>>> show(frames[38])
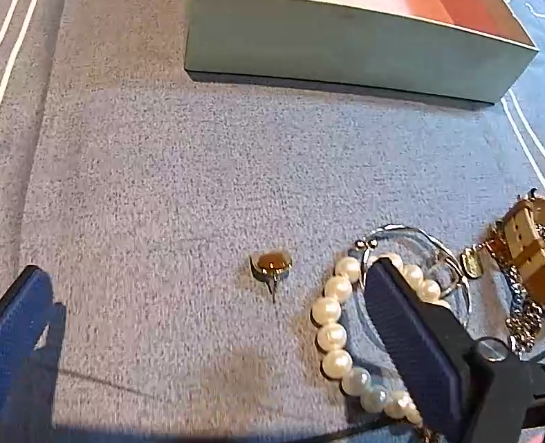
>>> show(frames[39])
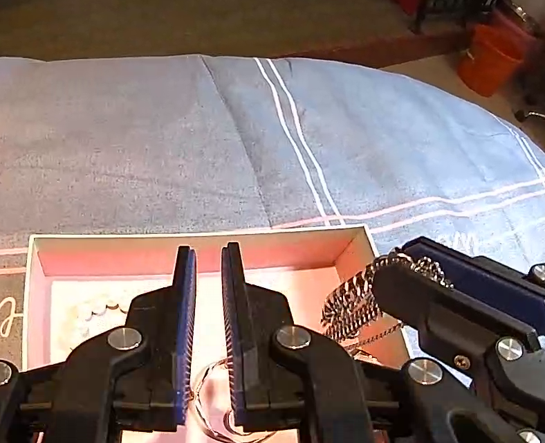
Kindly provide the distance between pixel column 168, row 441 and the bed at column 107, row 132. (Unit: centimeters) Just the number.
23.0
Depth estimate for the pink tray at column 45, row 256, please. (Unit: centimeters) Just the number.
21.1
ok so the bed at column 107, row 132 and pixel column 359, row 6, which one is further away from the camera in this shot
pixel column 359, row 6
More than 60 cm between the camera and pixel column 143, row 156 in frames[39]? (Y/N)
N.
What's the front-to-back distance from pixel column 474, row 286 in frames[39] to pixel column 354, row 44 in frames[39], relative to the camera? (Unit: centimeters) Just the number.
141.1
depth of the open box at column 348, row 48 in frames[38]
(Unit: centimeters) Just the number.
18.7
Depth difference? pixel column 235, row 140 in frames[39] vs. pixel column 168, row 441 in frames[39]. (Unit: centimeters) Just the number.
13.5
